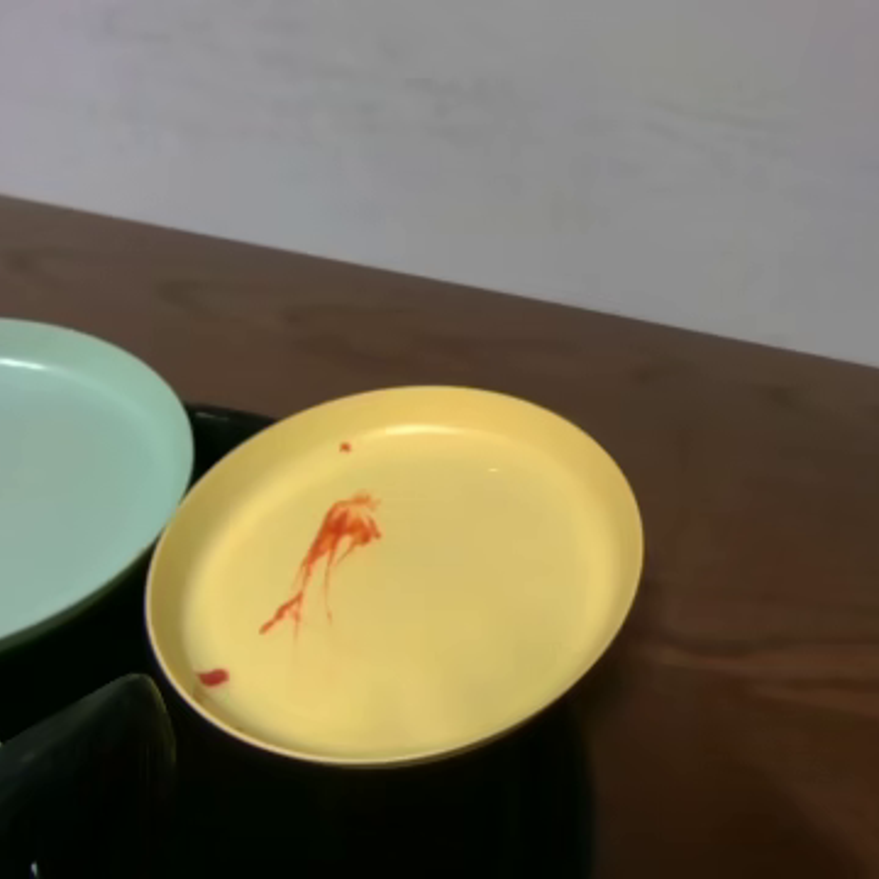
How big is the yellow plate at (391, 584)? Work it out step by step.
True span ≈ 17.8 cm
Opposite edges: (150, 576), (638, 576)
Span in the image = 638 − 150 = 488 px
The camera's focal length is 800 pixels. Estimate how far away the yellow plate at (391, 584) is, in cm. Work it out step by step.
Depth = focal length × true span ÷ span in the image = 800 × 17.8 ÷ 488 = 29.2 cm
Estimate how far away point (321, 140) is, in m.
0.566
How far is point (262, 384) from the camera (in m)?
0.454
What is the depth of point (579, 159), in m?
0.558
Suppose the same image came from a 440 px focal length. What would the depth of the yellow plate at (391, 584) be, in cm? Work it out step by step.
Depth = focal length × true span ÷ span in the image = 440 × 17.8 ÷ 488 = 16.0 cm
